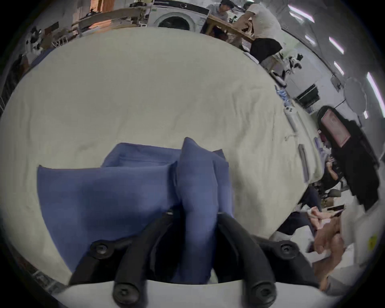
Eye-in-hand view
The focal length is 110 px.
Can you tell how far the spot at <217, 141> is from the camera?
189 millimeters
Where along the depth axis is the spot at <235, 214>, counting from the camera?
160 millimeters
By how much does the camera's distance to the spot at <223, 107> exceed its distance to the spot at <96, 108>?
94 millimeters
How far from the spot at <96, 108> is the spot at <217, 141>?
212 millimeters
